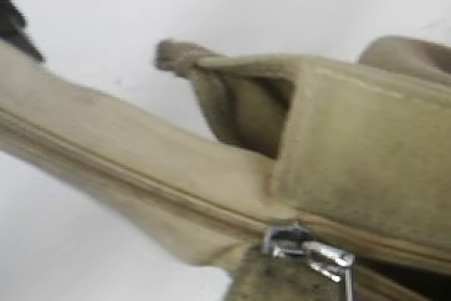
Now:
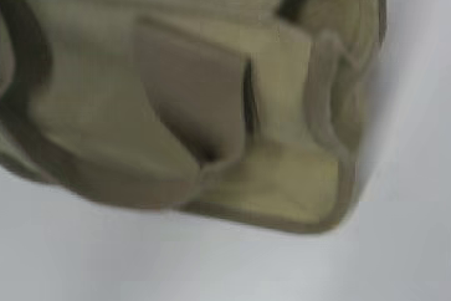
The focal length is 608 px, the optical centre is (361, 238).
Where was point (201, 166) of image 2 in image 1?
out of view
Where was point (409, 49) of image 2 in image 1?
out of view
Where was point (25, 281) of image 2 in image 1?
out of view
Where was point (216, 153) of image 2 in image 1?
out of view
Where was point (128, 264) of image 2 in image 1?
out of view
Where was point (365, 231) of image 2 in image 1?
out of view
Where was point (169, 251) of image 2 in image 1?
out of view
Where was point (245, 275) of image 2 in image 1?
out of view
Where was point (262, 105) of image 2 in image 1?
out of view
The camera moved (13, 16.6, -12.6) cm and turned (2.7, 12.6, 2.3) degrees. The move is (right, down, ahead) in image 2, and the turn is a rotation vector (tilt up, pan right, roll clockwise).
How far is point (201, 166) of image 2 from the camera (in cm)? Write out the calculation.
In image 1: out of view, so can't triangulate
Estimated depth ≈ 29.6 cm
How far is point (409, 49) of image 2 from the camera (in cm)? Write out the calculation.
In image 1: out of view, so can't triangulate
Estimated depth ≈ 43.4 cm
